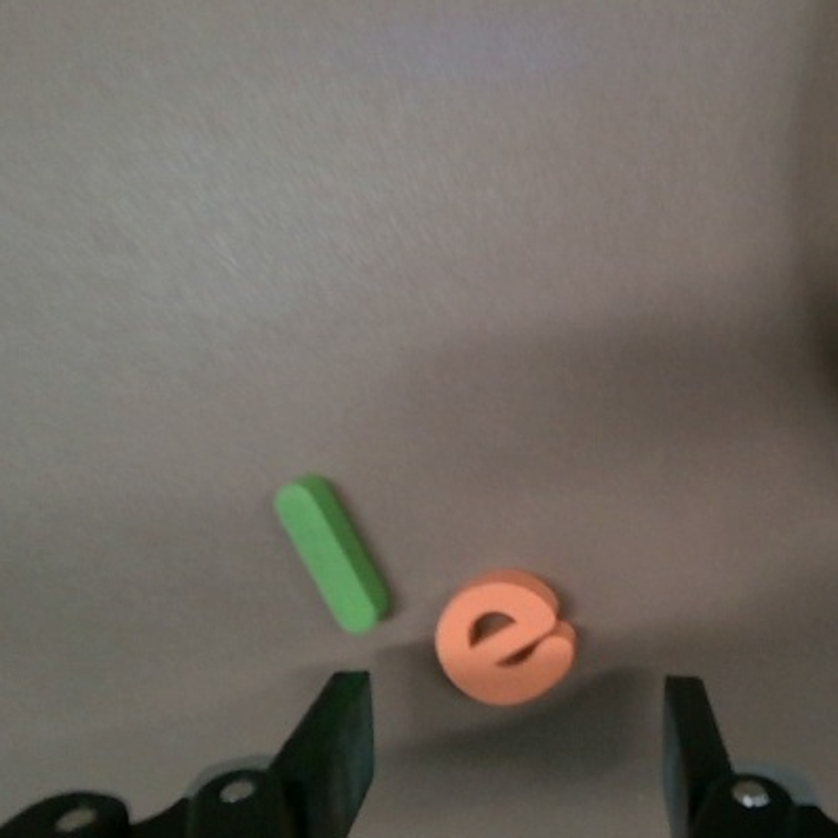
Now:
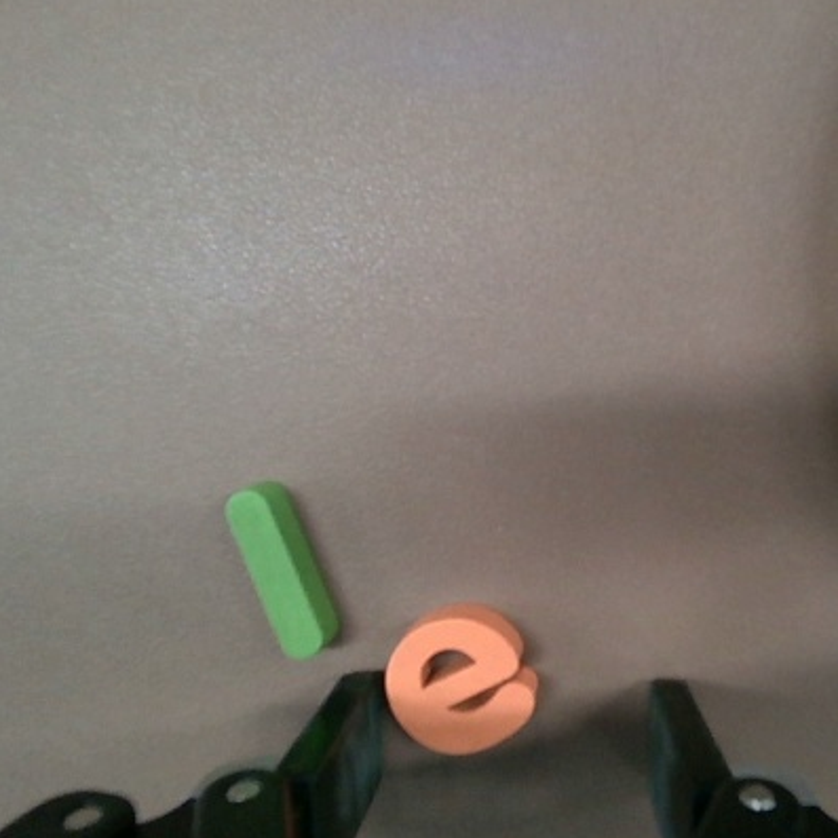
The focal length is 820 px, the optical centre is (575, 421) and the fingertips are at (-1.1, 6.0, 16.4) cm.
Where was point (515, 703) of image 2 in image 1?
[555, 654]
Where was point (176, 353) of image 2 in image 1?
[211, 365]
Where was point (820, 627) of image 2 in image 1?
[823, 555]
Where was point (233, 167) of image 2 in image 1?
[242, 184]
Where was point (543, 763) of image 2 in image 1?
[583, 707]
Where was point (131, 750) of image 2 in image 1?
[213, 728]
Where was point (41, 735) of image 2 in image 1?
[129, 721]
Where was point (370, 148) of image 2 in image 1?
[368, 155]
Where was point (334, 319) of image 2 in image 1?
[353, 320]
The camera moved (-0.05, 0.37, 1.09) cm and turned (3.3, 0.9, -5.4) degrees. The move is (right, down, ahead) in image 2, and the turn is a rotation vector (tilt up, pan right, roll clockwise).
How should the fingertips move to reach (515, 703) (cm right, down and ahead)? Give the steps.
Same point in image 1: (555, 654)
Lens distortion: small
Corrected for the turn = (555, 654) rotated by (-3.3, -0.9, 5.4) degrees = (517, 702)
Shift in x = 517 - 515 = 2 px, too small to triangulate
Depth ~ 14.7 cm
Right of the camera = (x - centre x) * depth / focal length = (515 - 575) * 14.7 / 820 = -1.1 cm
Down from the camera = (y - centre y) * depth / focal length = (703 - 421) * 14.7 / 820 = 5.1 cm
Offset = (right, down, depth) - fingertips = (-1.1, 5.1, 14.7) - (-1.1, 6.0, 16.4) = (0.0, -0.9, -1.7) cm
Between the fingers? maybe
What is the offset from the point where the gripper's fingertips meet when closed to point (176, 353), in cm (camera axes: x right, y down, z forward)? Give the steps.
Same point in image 1: (211, 365)
Lens distortion: small
Corrected for the turn = (211, 365) rotated by (-3.3, -0.9, 5.4) degrees = (201, 377)
Shift in x = 201 - 176 = 25 px
Pixels from centre = 201 - 575 = -374 px
Depth = (focal length * move right - pixels from centre * move ahead) / shift = (820 * (-0.05) - (-374) * 1.09) / 25 = (-41 - (-407.66)) / 25 = 366.66 / 25 = 14.7 cm
Right of the camera = (x - centre x) * depth / focal length = (176 - 575) * 14.7 / 820 = -7.2 cm
Down from the camera = (y - centre y) * depth / focal length = (353 - 421) * 14.7 / 820 = -1.2 cm
Offset = (right, down, depth) - fingertips = (-7.2, -1.2, 14.7) - (-1.1, 6.0, 16.4) = (-6.1, -7.2, -1.7) cm
Between the fingers? no
